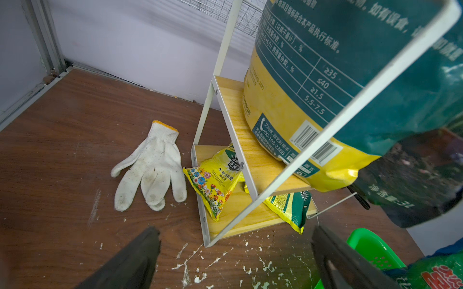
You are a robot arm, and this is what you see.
How far away is the yellow bag @ (214,178) from the hand's fingertips? No need to be exact. Answer: 23 cm
Could you tell me how far to the left or right the white cotton work glove @ (155,159) is from the fingers? No need to be exact. Answer: left by 17 cm
how far ahead along the gripper direction is the white cotton work glove @ (155,159)
No need to be exact. Answer: 23 cm
